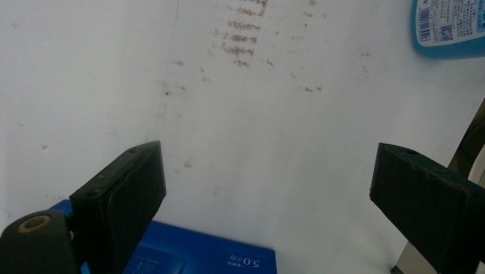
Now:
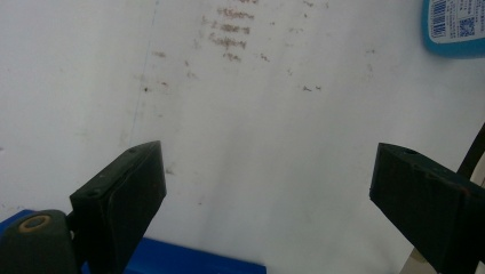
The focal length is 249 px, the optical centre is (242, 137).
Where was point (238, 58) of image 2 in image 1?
[247, 64]
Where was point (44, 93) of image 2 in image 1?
[80, 98]
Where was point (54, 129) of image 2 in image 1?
[89, 129]
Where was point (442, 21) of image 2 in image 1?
[427, 26]
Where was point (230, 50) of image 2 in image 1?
[239, 57]
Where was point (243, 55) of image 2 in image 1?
[251, 61]
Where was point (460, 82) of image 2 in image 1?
[449, 80]
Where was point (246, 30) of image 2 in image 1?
[253, 39]
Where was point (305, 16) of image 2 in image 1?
[306, 25]
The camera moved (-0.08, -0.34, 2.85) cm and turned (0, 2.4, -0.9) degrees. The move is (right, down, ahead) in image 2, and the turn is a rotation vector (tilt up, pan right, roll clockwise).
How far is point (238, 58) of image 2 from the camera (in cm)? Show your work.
In image 1: (247, 64)
Lens distortion: small
With the camera's turn undone = (247, 64) rotated by (0, -2.4, 0.9) degrees = (238, 64)
Parallax in y = 64 - 58 = 6 px, too small to triangulate
Depth by eye ≈ 20.6 cm
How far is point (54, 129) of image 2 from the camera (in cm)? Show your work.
In image 1: (89, 129)
Lens distortion: small
With the camera's turn undone = (89, 129) rotated by (0, -2.4, 0.9) degrees = (74, 126)
Parallax in x = 74 - 54 = 20 px
Pixels from centre = 74 - 242 = -168 px
Depth = (focal length · move right - pixels from centre · move ahead) / parallax = (249 · (-0.08) - (-168) · 2.85) / 20 = (-19.92 - (-478.8)) / 20 = 458.88 / 20 = 22.9 cm
